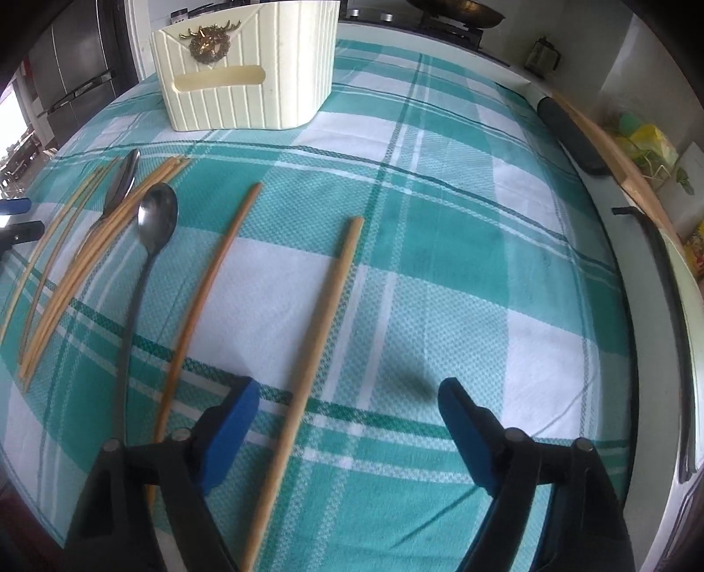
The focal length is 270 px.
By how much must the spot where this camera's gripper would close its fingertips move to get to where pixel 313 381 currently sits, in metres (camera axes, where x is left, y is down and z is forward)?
(0.017, -0.001, -0.008)

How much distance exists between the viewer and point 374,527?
0.307 ft

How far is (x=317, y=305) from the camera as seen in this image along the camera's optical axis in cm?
13.7

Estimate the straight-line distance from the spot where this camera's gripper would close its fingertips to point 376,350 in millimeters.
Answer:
19

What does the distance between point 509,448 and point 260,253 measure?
0.148 metres

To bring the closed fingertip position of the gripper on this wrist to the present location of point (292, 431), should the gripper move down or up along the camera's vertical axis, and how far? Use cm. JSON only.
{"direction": "down", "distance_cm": 2.1}

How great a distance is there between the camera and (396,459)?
4.31 inches

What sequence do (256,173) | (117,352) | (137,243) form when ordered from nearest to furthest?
(117,352), (137,243), (256,173)

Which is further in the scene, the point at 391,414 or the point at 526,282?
the point at 526,282

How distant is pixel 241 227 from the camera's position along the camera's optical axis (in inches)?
6.02

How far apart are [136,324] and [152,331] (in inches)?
0.55

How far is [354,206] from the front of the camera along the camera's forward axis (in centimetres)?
16.8

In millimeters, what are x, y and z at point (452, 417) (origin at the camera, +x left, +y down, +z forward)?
(-41, 44, 93)

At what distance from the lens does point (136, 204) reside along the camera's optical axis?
150 mm

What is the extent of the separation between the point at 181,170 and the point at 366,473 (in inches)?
9.72

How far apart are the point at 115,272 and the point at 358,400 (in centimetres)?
17.4

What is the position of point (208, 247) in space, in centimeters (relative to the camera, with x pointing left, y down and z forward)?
(8.4, -3.4, 14.6)

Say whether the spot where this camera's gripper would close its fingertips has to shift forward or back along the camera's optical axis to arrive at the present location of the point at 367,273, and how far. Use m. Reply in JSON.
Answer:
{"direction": "forward", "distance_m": 0.019}

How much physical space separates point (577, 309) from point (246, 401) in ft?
0.750

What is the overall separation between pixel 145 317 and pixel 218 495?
10.4 cm

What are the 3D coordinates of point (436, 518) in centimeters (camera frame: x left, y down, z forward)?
(-4.4, 10.5, 9.6)

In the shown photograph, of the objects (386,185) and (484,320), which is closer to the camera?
(484,320)

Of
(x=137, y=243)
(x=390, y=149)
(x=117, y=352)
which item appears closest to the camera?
(x=117, y=352)

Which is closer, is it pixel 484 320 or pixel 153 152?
pixel 484 320

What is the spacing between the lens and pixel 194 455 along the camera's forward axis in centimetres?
6.1

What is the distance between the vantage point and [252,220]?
15.6 centimetres

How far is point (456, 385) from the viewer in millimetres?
101
